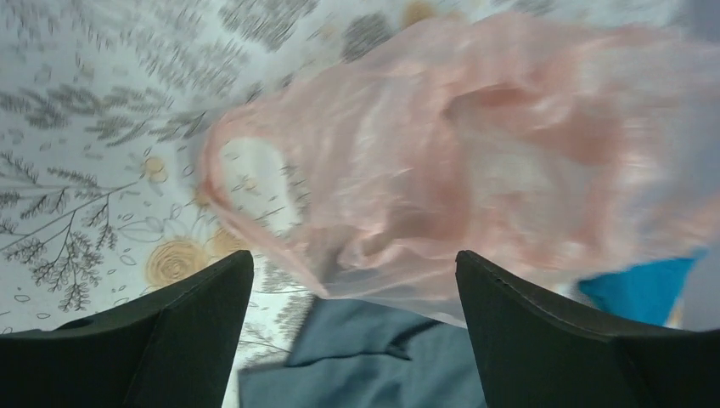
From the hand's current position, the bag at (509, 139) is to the right.
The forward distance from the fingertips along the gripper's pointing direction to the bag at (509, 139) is thirteen centimetres.
